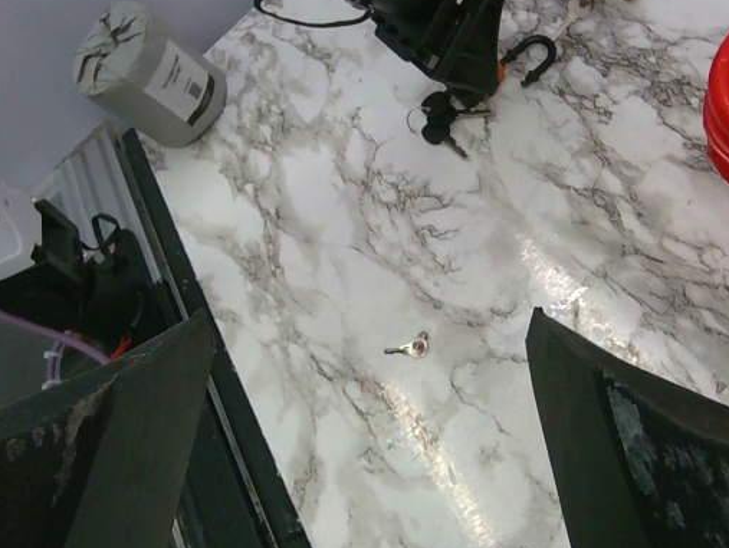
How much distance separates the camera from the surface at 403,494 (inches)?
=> 14.9 inches.
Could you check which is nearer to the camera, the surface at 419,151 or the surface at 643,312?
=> The surface at 643,312.
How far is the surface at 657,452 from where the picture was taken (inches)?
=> 3.0 inches.
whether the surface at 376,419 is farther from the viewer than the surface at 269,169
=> No.
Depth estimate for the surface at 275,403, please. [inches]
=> 17.9 inches.
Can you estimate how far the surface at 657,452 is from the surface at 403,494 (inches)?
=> 12.9 inches.
